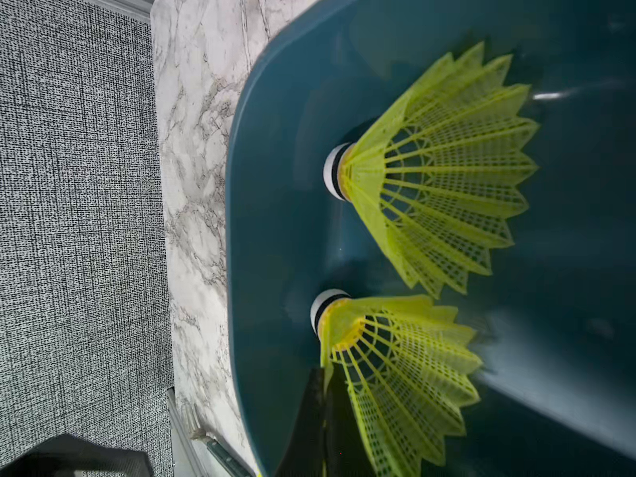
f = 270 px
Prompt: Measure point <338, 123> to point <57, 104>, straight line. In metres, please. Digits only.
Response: 0.58

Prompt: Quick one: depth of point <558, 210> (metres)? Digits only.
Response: 0.08

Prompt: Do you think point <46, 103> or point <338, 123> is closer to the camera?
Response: point <338, 123>

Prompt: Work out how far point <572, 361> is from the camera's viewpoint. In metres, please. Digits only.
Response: 0.08

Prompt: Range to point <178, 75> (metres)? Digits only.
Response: 0.37

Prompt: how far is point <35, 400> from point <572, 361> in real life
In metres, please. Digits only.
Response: 0.73

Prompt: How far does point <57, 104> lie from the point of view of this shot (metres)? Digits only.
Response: 0.45

